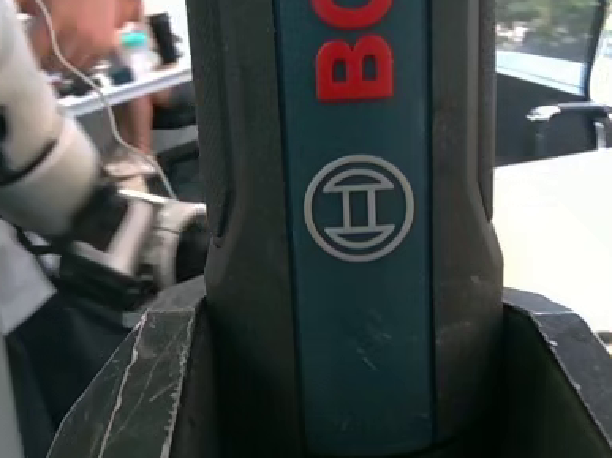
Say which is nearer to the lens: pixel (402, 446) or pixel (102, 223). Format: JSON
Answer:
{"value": "pixel (402, 446)"}
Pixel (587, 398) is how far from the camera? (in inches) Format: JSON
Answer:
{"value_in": 2.4}
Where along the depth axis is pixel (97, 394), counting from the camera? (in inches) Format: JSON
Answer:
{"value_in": 2.5}
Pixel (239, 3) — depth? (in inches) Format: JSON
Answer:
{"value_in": 2.5}
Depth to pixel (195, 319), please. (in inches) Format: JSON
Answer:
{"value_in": 2.9}
